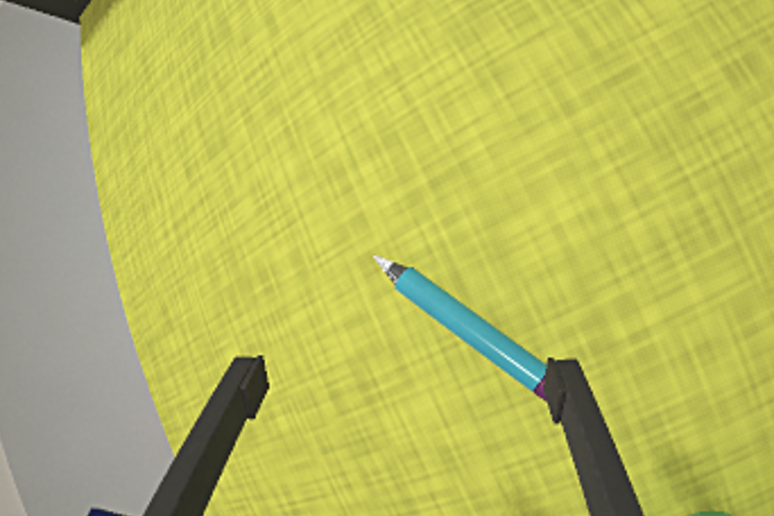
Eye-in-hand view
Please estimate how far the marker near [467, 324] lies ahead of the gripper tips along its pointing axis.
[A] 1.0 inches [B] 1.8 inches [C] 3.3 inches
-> C
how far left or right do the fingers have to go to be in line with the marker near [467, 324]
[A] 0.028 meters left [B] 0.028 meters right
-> B
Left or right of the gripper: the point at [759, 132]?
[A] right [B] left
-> A
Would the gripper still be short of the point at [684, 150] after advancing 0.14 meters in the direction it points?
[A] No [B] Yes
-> A
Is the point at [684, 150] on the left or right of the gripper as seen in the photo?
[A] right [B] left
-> A
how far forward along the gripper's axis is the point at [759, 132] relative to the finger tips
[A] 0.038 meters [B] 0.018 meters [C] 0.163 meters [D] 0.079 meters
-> D
